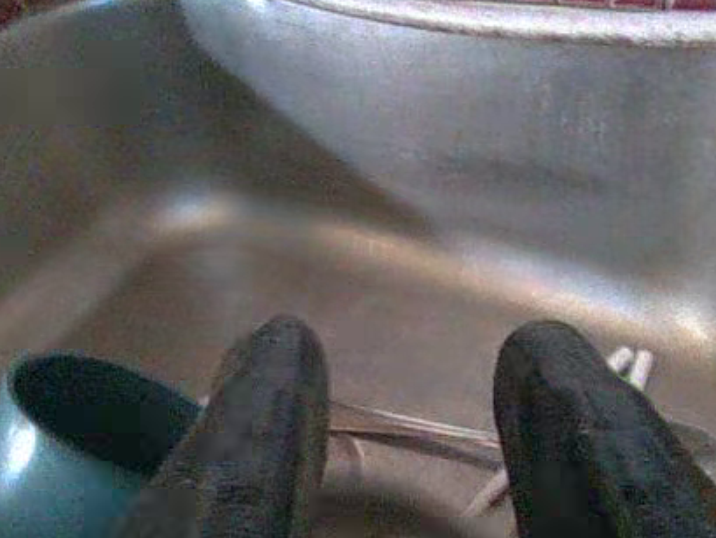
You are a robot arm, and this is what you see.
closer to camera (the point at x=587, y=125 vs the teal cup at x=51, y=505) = teal cup at x=51, y=505
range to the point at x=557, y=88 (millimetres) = 268
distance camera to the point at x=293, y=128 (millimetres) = 370
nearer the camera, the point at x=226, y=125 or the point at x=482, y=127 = point at x=482, y=127
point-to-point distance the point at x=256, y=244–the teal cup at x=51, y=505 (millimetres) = 235
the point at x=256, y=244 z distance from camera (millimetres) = 411
